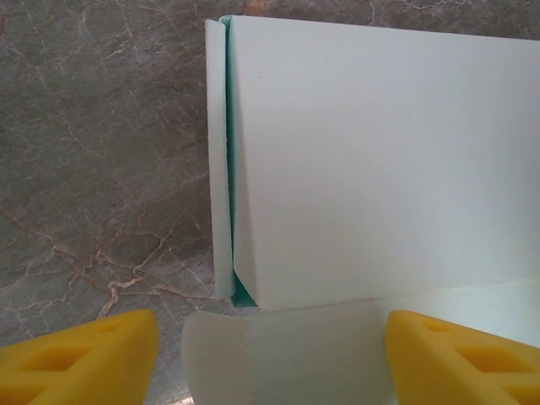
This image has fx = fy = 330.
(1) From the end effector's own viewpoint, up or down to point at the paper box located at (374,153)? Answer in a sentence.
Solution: From the wrist cam's viewpoint, getting the tool on the paper box means going up.
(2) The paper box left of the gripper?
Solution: nope
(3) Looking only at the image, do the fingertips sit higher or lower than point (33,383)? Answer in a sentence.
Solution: In the image, the fingertips appear higher than point (33,383).
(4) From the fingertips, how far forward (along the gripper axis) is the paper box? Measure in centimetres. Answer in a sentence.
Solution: For the fingertips to be even with the paper box, the arm must advance 4.0 cm.
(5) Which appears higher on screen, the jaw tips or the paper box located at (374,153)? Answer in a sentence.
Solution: In the 2D image, the paper box located at (374,153) appears higher than the jaw tips.
